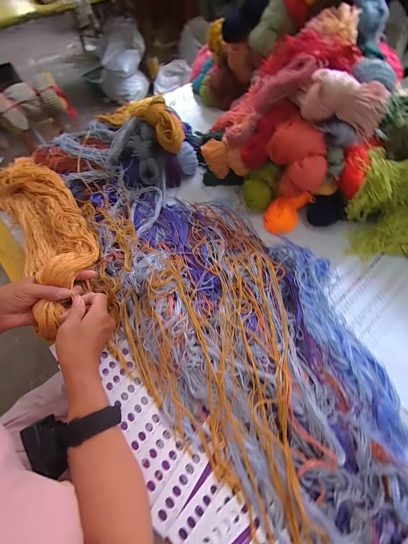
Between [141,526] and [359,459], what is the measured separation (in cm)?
26.6

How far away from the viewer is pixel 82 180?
55.3 cm

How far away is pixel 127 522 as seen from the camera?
0.762ft

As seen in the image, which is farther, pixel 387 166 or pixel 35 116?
pixel 35 116

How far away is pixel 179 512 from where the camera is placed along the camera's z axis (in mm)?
273

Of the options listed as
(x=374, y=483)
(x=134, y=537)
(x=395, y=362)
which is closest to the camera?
(x=134, y=537)

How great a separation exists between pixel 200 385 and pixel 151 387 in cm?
7.8

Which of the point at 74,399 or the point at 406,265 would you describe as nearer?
the point at 74,399

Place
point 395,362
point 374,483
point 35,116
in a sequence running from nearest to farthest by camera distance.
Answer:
point 374,483 → point 395,362 → point 35,116

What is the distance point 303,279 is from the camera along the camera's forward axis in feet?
1.266

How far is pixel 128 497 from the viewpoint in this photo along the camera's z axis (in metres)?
0.245

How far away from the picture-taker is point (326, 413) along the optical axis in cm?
30.3

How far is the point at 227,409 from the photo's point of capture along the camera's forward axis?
12.22 inches

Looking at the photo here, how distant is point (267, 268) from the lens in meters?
0.403

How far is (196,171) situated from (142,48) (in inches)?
76.03

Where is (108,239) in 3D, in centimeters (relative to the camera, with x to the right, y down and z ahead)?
(-19.2, -6.5, 44.8)

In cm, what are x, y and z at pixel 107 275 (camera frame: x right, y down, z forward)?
(-18.8, 0.6, 43.4)

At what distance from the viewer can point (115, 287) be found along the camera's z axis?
0.406 m

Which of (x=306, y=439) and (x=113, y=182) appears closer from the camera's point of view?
(x=306, y=439)

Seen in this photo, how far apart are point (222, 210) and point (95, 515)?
0.510 meters

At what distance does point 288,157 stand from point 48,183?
0.542 metres

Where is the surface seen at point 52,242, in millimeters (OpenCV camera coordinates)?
(-316, -61, 466)

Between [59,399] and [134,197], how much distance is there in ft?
1.419
